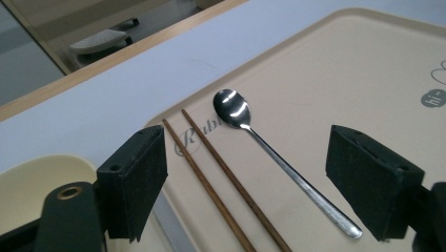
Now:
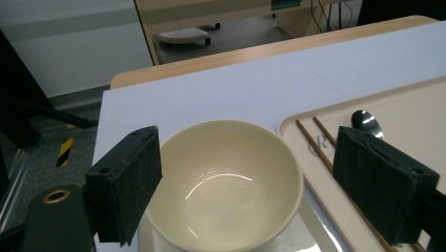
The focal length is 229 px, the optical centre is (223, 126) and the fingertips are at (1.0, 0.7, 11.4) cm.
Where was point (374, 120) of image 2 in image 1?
[236, 96]
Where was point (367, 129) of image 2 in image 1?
[228, 109]
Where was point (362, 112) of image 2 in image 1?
[220, 92]
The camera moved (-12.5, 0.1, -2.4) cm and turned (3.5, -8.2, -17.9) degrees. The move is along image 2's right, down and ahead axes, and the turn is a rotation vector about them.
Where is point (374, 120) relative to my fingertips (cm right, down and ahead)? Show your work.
Match in image 1: (236, 96)
Lens distortion: small
Without the rotation = (236, 96) rotated by (-3.5, 8.2, 17.9) degrees = (275, 120)
Shift in x = 275 - 374 = -99 px
Pixels from centre = 275 - 223 = 52 px
Depth = (focal length * move right - pixels from centre * move ahead) / shift = (229 * (-12.5) - 52 * (-2.4)) / (-99) = (-2862.5 - (-124.8)) / (-99) = -2737.7 / (-99) = 27.7 cm
Right of the camera ≈ 18.5 cm
Down from the camera ≈ -0.7 cm
Offset = (right, down, depth) - fingertips = (18.5, -0.7, 27.7) - (1.0, 0.7, 11.4) = (17.5, -1.4, 16.3) cm
Between the fingers? no
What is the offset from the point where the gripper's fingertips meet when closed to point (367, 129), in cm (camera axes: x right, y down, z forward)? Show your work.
Match in image 1: (228, 109)
Lens distortion: small
Without the rotation = (228, 109) rotated by (-3.5, 8.2, 17.9) degrees = (263, 130)
Shift in x = 263 - 367 = -104 px
Pixels from centre = 263 - 223 = 40 px
Depth = (focal length * move right - pixels from centre * move ahead) / shift = (229 * (-12.5) - 40 * (-2.4)) / (-104) = (-2862.5 - (-96)) / (-104) = -2766.5 / (-104) = 26.6 cm
Right of the camera = (x - centre x) * depth / focal length = (367 - 223) * 26.6 / 229 = 16.7 cm
Down from the camera = (y - centre y) * depth / focal length = (129 - 126) * 26.6 / 229 = 0.3 cm
Offset = (right, down, depth) - fingertips = (16.7, 0.3, 26.6) - (1.0, 0.7, 11.4) = (15.7, -0.4, 15.2) cm
Between the fingers? no
